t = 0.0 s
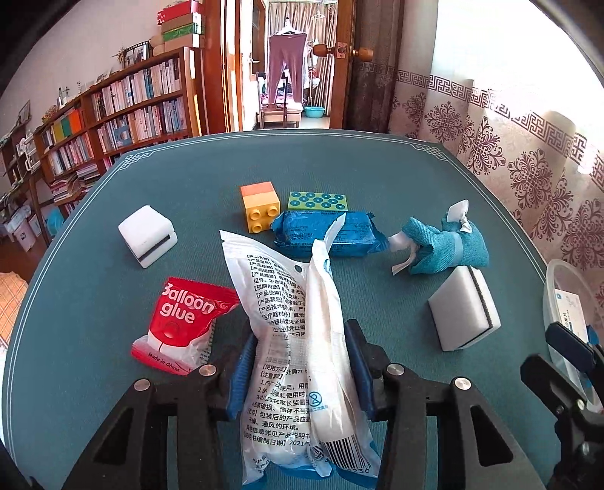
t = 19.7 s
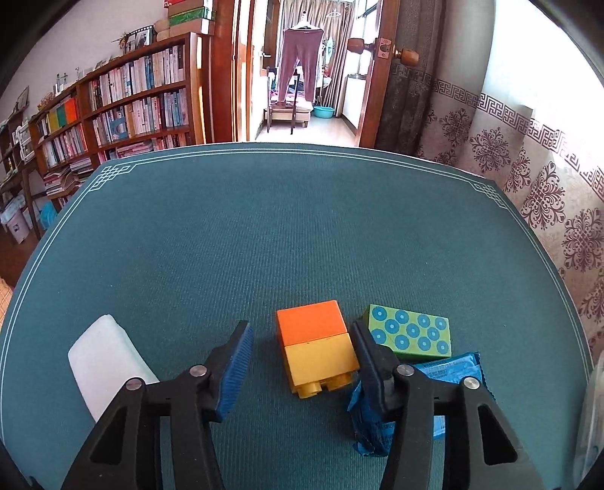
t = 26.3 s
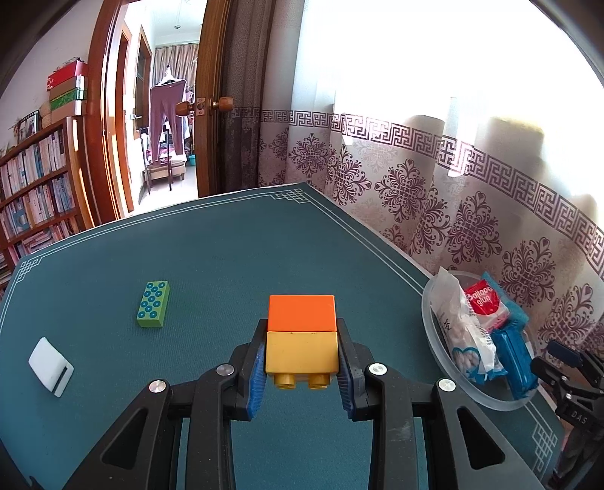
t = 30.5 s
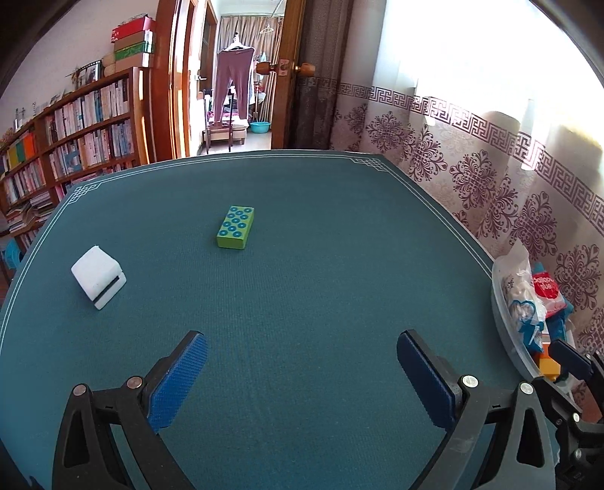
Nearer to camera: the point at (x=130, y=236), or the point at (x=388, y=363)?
The point at (x=388, y=363) is in front.

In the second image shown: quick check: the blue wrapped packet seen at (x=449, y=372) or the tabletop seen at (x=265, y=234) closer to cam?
The blue wrapped packet.

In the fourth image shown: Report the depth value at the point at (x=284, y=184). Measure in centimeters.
Around 35.1 cm.

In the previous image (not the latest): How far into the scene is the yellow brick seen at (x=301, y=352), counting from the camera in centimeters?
The camera is 9.5 cm from the yellow brick seen at (x=301, y=352).

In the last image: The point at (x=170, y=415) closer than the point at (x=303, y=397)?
Yes.

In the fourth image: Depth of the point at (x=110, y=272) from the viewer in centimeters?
16.4 cm, roughly.

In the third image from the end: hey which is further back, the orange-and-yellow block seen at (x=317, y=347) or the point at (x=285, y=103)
Farther: the point at (x=285, y=103)

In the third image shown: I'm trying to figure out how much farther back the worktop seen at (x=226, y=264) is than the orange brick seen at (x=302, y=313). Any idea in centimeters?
About 20.4 cm.

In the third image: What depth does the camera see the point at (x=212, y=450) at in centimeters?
Close to 4.1 cm.

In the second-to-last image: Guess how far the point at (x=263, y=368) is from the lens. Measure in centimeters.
Depth: 9.0 cm.

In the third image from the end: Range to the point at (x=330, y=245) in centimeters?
Maybe 18.6 cm.

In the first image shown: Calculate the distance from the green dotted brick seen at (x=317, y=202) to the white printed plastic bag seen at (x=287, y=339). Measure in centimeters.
Approximately 17.3 cm.

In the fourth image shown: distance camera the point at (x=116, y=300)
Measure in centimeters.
Roughly 17.1 cm from the viewpoint.

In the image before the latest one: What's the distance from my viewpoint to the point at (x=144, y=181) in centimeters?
That's 253.3 cm.

